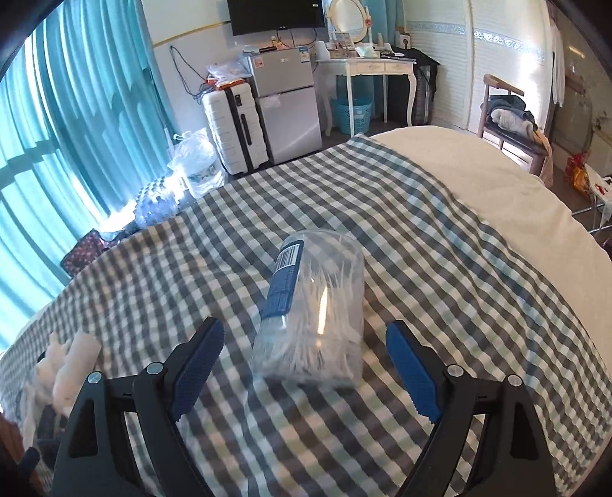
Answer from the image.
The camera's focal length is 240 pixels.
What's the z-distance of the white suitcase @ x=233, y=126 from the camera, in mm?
1186mm
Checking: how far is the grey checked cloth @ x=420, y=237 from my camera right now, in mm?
202mm
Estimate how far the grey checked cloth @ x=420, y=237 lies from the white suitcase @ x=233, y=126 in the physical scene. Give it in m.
1.339m
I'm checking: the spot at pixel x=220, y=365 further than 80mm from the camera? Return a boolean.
true
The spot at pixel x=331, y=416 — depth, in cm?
12.0cm
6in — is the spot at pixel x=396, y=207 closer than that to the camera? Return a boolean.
false
